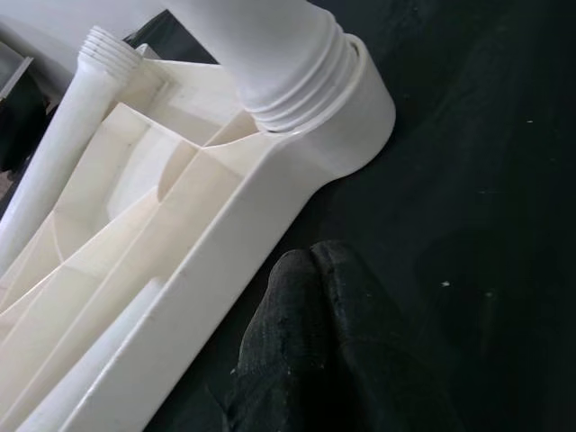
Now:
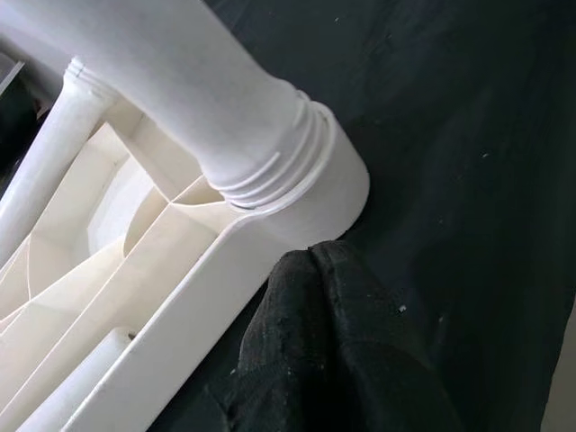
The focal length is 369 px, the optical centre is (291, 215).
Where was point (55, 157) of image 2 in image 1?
[72, 136]
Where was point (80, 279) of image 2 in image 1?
[110, 239]
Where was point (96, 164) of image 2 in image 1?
[113, 142]
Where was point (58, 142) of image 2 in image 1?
[75, 122]
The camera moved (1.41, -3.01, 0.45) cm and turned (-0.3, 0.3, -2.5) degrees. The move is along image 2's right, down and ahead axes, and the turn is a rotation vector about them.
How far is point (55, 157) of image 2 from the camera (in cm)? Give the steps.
Same point in image 1: (72, 136)
Lens distortion: small
Corrected for the turn = (72, 136) rotated by (0.3, -0.3, 2.5) degrees = (73, 124)
Parallax in y = 124 − 157 = -33 px
Pixels from centre = 124 − 215 = -91 px
Depth = (focal length × move down − pixels from centre × move ahead) / parallax = (369 × (-3.01) − (-91) × 0.45) / (-33) = (-1110.69 − (-40.95)) / (-33) = -1069.74 / (-33) = 32.4 cm
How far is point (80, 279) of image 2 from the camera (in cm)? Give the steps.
Same point in image 1: (110, 239)
Lens distortion: small
Corrected for the turn = (110, 239) rotated by (0.3, -0.3, 2.5) degrees = (107, 229)
Parallax in y = 229 − 279 = -50 px
Pixels from centre = 229 − 215 = 14 px
Depth = (focal length × move down − pixels from centre × move ahead) / parallax = (369 × (-3.01) − 14 × 0.45) / (-50) = (-1110.69 − 6.3) / (-50) = -1116.99 / (-50) = 22.3 cm
